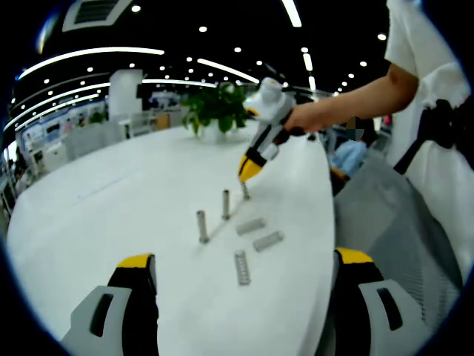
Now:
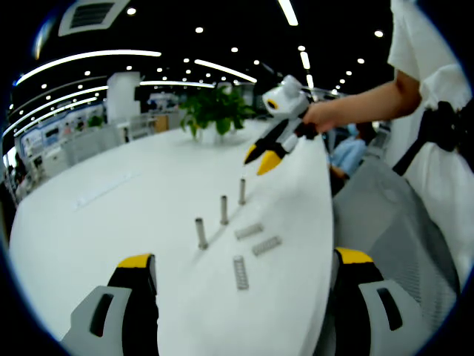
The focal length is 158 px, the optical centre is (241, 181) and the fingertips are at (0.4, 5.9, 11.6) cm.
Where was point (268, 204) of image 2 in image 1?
[270, 199]
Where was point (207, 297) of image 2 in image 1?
[207, 292]
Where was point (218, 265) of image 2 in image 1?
[219, 260]
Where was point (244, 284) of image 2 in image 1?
[246, 279]
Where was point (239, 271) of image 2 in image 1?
[241, 266]
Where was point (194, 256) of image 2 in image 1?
[195, 250]
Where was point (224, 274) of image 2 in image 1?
[225, 269]
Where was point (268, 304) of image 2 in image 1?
[269, 300]
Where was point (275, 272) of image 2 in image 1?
[277, 268]
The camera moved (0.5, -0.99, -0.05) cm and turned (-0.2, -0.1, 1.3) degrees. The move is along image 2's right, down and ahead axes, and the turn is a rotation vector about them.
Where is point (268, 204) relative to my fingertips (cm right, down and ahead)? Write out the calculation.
In image 1: (270, 199)
Lens distortion: small
With the camera's turn undone = (270, 199) rotated by (0.2, 0.1, -1.3) degrees = (271, 198)
Parallax in y = 198 - 204 = -6 px, too small to triangulate
Depth: about 35.0 cm
Right of the camera = (x - centre x) * depth / focal length = (268 - 241) * 35.0 / 158 = 6.0 cm
Down from the camera = (y - centre y) * depth / focal length = (204 - 181) * 35.0 / 158 = 5.1 cm
From the fingertips = (right, down, depth) - fingertips = (6.0, 5.1, 35.0) - (0.4, 5.9, 11.6) = (5.6, -0.8, 23.4) cm
Between the fingers? no
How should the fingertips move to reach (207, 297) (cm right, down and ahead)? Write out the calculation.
In image 1: (207, 292)
Lens distortion: too large to triangulate
Depth: about 15.8 cm
Right of the camera: about -4.4 cm
Down from the camera: about 14.6 cm
From the fingertips = (right, down, depth) - fingertips = (-4.4, 14.6, 15.8) - (0.4, 5.9, 11.6) = (-4.8, 8.7, 4.2) cm
Between the fingers? no
